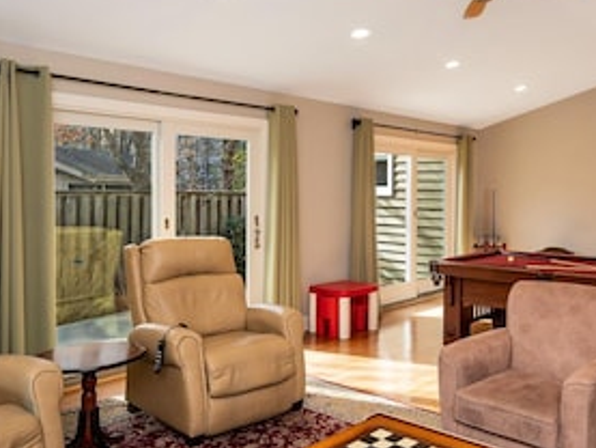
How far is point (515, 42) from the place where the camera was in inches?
210

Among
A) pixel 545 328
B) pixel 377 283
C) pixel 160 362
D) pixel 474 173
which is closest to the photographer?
pixel 545 328

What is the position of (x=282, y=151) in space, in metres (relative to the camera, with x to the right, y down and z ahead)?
(-0.09, -0.65, 5.84)

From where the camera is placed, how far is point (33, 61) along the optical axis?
15.0 ft

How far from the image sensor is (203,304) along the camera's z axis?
4015 millimetres

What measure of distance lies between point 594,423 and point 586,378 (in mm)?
197

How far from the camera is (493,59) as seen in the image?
18.9ft

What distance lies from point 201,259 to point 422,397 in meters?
1.68

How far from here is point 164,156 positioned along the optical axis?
529cm

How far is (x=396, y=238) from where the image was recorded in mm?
7666

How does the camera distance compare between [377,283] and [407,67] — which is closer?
[407,67]

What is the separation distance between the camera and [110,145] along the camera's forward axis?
16.7 ft

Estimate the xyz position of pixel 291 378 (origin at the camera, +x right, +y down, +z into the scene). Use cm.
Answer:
(-1, 90, 379)

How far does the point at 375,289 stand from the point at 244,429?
2.77m

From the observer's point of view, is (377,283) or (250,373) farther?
(377,283)

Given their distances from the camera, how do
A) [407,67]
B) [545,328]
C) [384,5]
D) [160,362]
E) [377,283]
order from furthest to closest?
[377,283], [407,67], [384,5], [160,362], [545,328]

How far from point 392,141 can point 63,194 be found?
3687mm

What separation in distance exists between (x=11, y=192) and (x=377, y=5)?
2.62 m

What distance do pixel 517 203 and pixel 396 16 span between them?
4358 mm

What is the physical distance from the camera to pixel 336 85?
601 cm

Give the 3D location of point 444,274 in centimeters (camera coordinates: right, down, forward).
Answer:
(126, 43, 524)

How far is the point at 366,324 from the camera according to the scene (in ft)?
20.0

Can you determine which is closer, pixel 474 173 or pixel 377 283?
pixel 377 283
